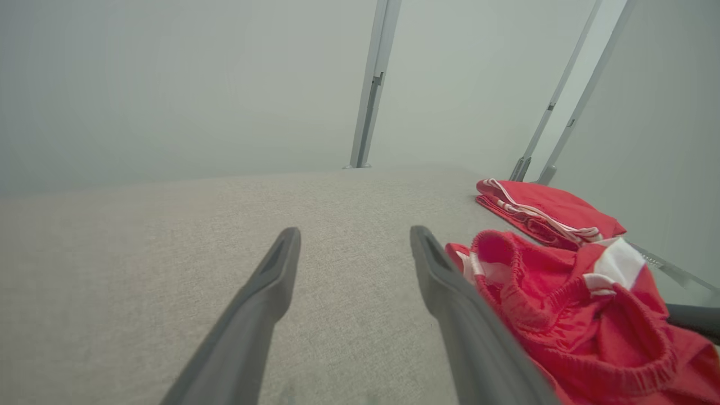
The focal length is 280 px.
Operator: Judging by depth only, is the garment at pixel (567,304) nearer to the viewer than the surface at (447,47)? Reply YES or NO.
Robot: YES
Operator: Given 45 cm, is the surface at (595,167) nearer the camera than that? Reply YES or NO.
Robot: NO
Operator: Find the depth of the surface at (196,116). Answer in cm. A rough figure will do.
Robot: Its depth is about 53 cm.
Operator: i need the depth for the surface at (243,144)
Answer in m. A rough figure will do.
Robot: It's roughly 0.60 m from the lens.
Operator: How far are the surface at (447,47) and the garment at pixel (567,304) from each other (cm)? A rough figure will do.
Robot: approx 75 cm
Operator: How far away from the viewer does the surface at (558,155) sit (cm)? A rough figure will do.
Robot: Around 113 cm.
